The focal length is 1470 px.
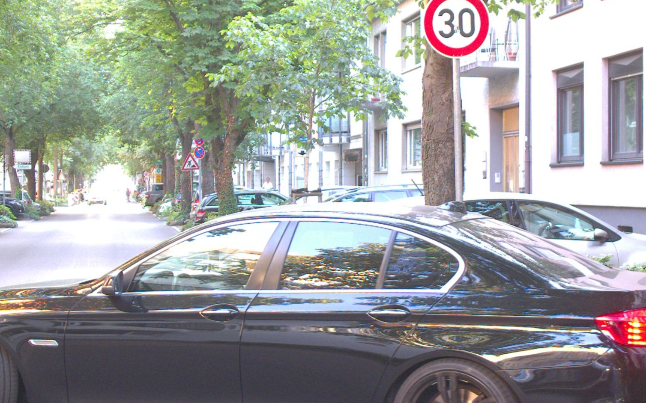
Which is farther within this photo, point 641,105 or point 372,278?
point 641,105

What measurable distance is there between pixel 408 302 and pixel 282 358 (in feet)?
2.44

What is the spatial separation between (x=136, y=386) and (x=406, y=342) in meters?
1.64

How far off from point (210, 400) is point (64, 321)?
3.40ft

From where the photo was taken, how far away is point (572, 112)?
30.0 metres

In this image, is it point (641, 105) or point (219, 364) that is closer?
point (219, 364)

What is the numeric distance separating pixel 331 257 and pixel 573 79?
22351mm

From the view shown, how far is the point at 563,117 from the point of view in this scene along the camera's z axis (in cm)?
3017

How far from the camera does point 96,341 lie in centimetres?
831

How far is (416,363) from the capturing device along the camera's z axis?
24.9ft

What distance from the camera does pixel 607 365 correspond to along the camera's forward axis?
719cm

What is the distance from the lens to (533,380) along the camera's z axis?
24.0 ft

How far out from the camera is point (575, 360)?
23.9 ft

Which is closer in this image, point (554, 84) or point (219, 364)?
point (219, 364)

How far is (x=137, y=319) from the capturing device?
8.18 m

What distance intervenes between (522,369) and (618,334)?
0.50 meters

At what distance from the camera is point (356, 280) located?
9.33 meters

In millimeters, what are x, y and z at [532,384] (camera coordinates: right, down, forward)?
(1041, 905, 7302)

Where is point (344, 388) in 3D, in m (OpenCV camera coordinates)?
(0.11, 0.98, 7.70)

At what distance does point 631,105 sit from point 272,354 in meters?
20.1

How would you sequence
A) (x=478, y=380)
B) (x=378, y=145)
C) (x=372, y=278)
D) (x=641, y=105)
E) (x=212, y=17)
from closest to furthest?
(x=478, y=380) → (x=372, y=278) → (x=641, y=105) → (x=212, y=17) → (x=378, y=145)

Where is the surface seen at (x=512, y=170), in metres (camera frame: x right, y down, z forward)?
(4.58, -0.74, 35.52)

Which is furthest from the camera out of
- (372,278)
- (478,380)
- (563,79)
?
(563,79)
